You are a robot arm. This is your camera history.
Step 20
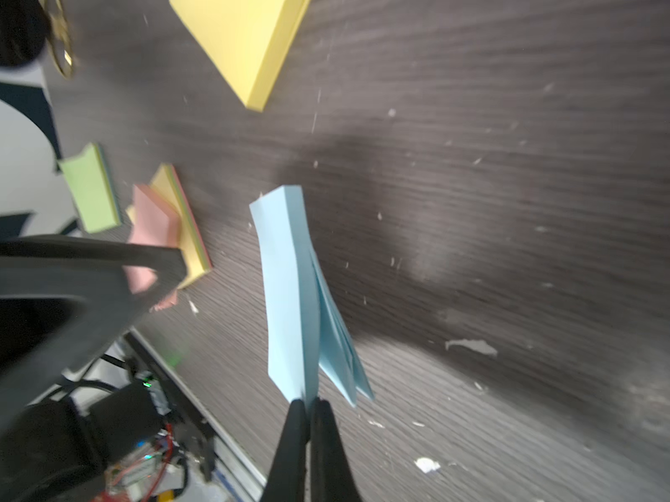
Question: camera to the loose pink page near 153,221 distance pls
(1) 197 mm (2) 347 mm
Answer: 1

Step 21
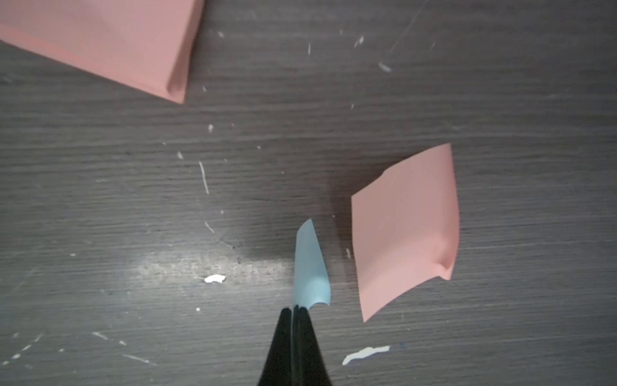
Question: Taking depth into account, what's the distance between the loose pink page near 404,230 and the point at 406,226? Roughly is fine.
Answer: 3 mm

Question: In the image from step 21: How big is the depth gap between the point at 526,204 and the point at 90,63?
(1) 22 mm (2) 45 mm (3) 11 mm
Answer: 2

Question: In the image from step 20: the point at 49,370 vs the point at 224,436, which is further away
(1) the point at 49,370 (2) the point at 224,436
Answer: 2

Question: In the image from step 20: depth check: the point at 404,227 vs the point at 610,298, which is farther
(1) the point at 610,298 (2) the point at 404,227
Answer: 2

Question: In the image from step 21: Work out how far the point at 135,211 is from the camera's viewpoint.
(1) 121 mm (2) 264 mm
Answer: 1

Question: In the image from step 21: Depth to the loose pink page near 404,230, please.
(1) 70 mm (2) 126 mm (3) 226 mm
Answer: 2

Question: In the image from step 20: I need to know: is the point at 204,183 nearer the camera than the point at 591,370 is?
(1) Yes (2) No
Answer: 2

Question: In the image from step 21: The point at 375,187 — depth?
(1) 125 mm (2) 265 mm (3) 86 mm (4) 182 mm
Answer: 1

